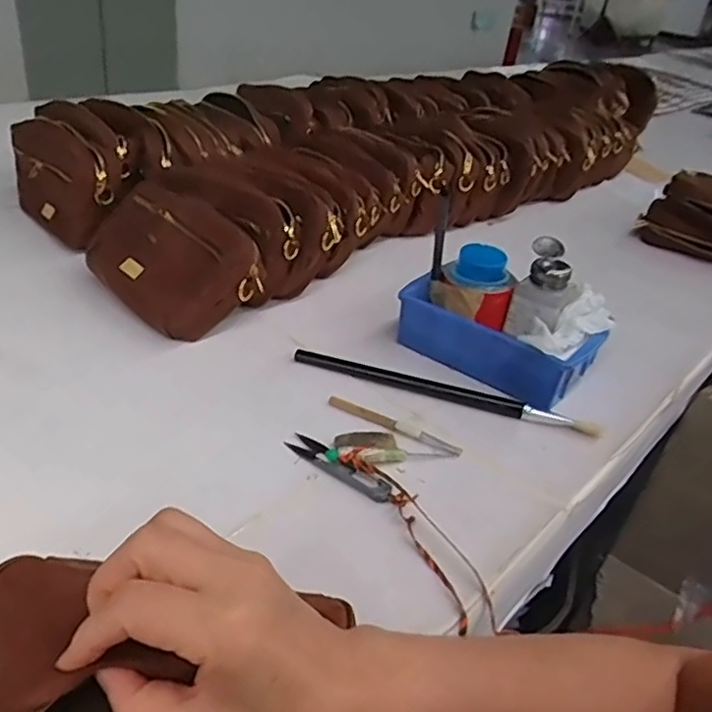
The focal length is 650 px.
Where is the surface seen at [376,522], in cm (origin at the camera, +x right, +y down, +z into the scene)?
(1.5, 12.6, 49.1)

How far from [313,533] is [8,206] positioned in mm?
737

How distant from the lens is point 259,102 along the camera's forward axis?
1.072 meters

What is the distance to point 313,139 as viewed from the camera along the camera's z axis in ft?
3.286

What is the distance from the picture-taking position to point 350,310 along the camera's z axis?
29.52 inches

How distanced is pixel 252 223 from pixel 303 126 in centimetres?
39.6

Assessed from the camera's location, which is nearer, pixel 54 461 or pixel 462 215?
pixel 54 461

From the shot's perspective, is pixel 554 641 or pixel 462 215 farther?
pixel 462 215

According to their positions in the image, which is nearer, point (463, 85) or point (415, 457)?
point (415, 457)

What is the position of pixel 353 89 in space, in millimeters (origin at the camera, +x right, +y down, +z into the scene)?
(-5, -496, 1202)

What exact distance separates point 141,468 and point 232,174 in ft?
1.331

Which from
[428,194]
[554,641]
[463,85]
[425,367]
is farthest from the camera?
[463,85]

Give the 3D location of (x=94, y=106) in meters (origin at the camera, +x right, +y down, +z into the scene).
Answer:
(-0.352, -0.336, 0.873)

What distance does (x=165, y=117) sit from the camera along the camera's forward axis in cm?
88.3

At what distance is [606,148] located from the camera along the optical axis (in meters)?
1.283

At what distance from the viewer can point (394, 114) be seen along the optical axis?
122.4 cm

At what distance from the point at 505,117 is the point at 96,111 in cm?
66.5

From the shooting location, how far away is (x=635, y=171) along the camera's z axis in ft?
4.437

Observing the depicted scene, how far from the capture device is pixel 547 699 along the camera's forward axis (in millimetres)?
323

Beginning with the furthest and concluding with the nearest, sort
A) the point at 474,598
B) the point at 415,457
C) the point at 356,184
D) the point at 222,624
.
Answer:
the point at 356,184
the point at 415,457
the point at 474,598
the point at 222,624

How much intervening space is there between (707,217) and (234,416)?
85.5 centimetres

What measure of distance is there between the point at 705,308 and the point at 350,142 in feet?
2.095

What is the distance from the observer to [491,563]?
0.472 m
